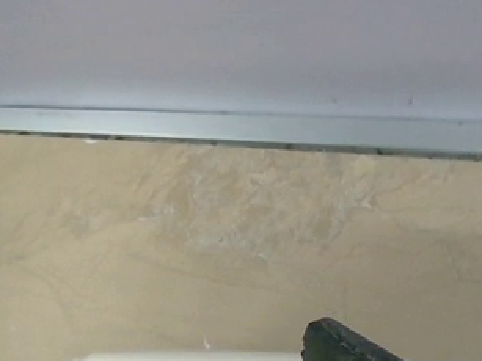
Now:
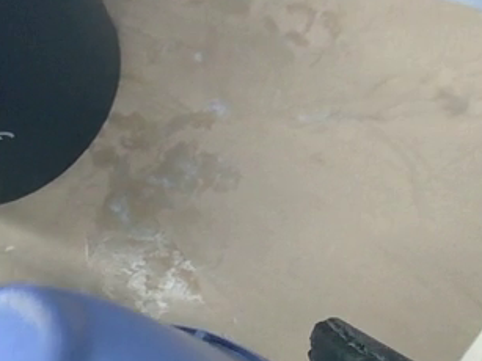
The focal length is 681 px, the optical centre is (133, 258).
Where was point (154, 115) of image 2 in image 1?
out of view
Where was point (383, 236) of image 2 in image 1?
out of view
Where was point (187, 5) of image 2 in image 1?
out of view
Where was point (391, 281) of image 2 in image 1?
out of view
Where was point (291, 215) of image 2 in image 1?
out of view
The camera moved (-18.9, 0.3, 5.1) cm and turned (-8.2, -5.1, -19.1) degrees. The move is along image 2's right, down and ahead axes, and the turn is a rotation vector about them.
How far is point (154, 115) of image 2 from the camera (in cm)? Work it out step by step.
Match in image 1: out of view, so can't triangulate
Estimated depth ≈ 51.6 cm
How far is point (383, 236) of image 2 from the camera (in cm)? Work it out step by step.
Match in image 1: out of view, so can't triangulate
Estimated depth ≈ 43.9 cm
